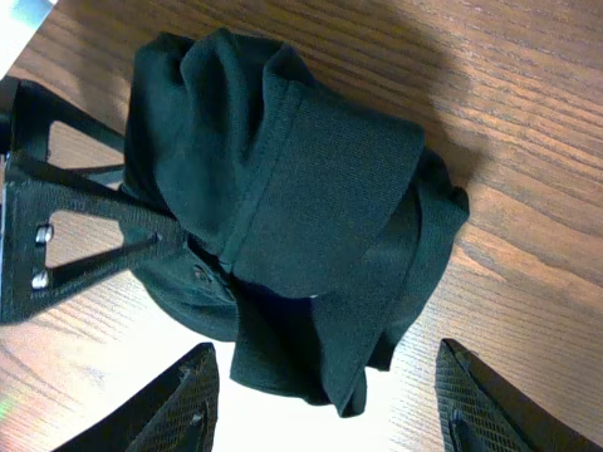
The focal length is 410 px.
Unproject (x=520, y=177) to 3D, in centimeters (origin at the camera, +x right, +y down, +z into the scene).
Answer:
(12.8, -2.8, 23.0)

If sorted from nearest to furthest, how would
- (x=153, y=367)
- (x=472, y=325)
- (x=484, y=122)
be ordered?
(x=484, y=122)
(x=472, y=325)
(x=153, y=367)

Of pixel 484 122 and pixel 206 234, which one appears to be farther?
pixel 484 122

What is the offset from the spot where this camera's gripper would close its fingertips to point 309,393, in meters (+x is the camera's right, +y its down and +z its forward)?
(0.000, 0.057, 0.128)

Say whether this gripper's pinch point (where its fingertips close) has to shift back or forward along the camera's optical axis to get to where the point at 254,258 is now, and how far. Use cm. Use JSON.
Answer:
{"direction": "forward", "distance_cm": 9.3}

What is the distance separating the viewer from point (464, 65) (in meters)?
0.221

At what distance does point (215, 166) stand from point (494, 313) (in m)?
0.198

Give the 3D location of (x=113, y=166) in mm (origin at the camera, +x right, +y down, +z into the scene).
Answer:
(-117, -38, 262)

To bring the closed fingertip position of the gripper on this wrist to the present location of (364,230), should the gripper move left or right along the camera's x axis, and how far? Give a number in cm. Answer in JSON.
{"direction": "right", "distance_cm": 2.3}

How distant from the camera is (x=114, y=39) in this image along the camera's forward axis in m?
0.269

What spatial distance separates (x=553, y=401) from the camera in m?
0.263

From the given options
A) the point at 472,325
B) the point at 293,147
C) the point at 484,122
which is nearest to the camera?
the point at 293,147

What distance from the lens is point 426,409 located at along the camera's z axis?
0.954 ft

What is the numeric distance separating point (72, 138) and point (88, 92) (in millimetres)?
37

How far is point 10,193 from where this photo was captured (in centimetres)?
14.2

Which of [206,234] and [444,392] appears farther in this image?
[206,234]

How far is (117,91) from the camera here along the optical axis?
0.914 ft

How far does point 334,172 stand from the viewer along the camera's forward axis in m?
0.169

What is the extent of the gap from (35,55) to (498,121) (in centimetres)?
30.6

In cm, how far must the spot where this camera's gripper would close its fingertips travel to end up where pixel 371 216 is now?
9.1

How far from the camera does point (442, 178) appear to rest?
222 millimetres

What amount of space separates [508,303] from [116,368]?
1.036ft

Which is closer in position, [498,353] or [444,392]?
[444,392]

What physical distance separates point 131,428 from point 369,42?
0.738ft

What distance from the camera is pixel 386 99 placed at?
237 millimetres

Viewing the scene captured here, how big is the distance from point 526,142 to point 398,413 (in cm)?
20.8

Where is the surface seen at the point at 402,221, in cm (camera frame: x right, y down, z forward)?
(4.6, -0.2, 18.4)
